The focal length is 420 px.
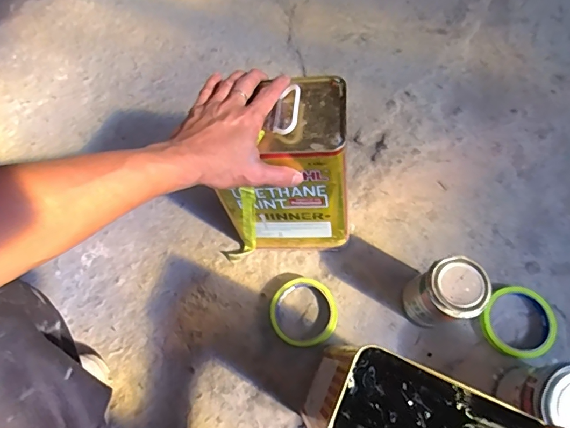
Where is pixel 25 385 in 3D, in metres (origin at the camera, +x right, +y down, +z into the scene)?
(-0.172, 0.113, 0.277)

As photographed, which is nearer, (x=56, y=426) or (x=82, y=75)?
(x=56, y=426)

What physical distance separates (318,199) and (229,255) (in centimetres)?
21.6

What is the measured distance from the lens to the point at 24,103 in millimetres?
881

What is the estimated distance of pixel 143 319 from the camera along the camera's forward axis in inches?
25.20

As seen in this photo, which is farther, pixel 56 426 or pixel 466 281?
pixel 466 281

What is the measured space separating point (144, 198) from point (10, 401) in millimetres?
171

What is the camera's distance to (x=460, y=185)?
68.3 centimetres

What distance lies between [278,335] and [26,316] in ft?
1.218

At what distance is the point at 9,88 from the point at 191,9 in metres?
0.442

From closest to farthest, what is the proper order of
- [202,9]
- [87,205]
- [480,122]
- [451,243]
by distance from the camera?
[87,205]
[451,243]
[480,122]
[202,9]

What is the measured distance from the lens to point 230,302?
24.97 inches

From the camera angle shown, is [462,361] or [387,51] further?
[387,51]

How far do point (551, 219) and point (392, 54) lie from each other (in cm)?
42.0

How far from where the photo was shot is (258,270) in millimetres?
644

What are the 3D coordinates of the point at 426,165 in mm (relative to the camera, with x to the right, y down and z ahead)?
(234, -80, 693)

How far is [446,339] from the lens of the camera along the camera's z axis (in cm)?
59.3

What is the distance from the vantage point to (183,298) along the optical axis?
25.37 inches

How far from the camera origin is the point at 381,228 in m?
0.658

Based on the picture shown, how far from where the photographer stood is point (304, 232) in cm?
59.0

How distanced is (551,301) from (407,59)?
1.620ft

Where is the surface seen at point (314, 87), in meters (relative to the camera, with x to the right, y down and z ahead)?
(0.033, -0.143, 0.473)

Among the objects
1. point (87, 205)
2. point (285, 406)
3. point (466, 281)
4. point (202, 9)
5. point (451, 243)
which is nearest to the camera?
point (87, 205)
